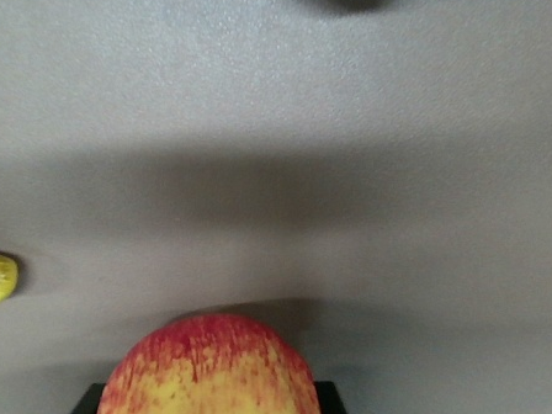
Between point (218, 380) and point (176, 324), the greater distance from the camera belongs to point (176, 324).
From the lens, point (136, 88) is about 5.5 inches away.
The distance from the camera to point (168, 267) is 6.0 inches.
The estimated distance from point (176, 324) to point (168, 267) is 0.8 inches.
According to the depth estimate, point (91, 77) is 5.4 inches from the camera.
